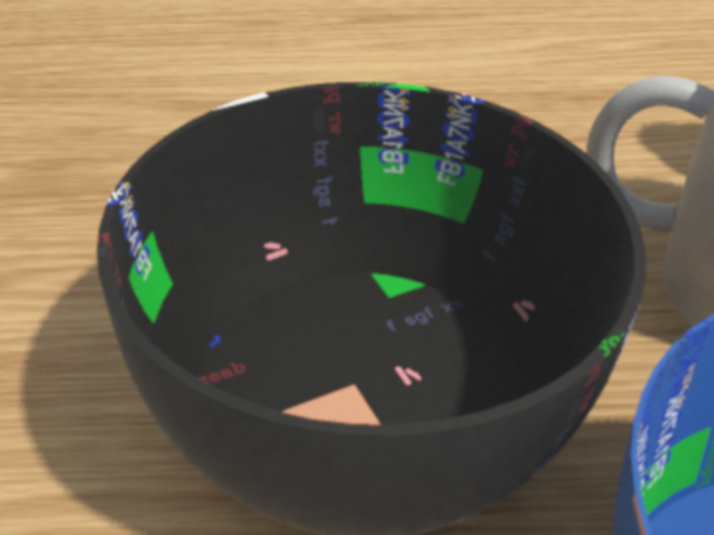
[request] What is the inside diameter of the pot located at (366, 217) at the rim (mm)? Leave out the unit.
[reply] 143
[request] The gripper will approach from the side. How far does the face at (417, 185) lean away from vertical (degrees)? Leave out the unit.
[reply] 11
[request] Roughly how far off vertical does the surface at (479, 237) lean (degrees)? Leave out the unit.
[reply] 18
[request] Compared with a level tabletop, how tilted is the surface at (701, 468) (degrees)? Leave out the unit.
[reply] 78
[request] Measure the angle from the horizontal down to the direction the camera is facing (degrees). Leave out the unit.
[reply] 42
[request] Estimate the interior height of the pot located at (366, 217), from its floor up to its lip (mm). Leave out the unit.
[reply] 71
